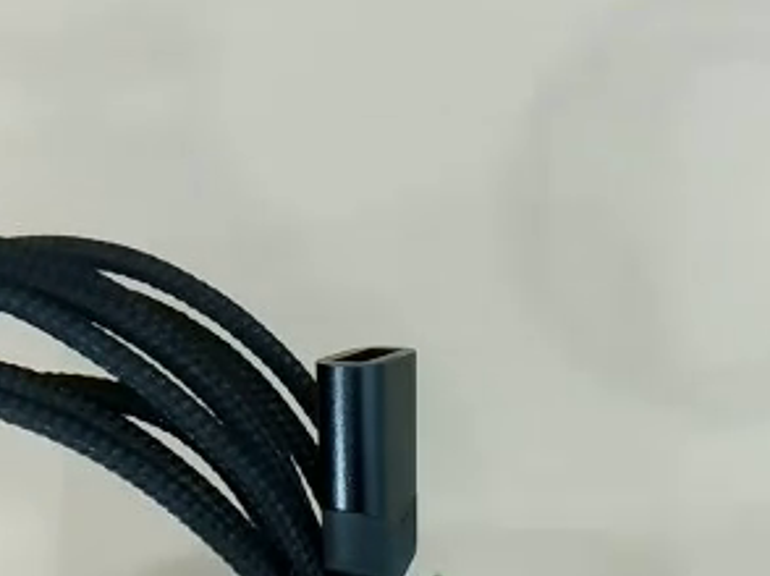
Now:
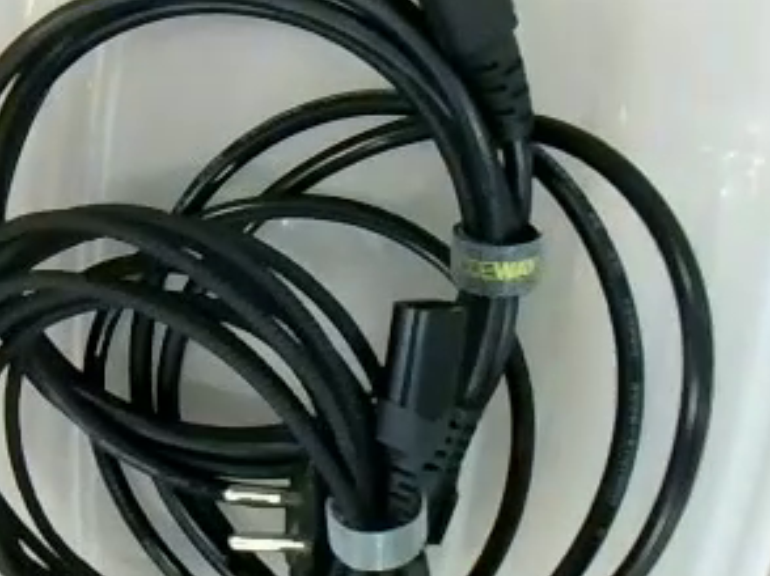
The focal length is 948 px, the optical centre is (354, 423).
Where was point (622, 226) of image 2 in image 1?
out of view
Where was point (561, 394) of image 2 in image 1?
out of view
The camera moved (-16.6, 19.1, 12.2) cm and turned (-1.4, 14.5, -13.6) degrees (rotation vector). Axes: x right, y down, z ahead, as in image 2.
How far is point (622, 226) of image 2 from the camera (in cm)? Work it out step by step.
Match in image 1: out of view, so can't triangulate
Depth by eye ≈ 25.5 cm
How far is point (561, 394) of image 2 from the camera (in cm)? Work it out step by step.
Match in image 1: out of view, so can't triangulate
Depth by eye ≈ 27.6 cm
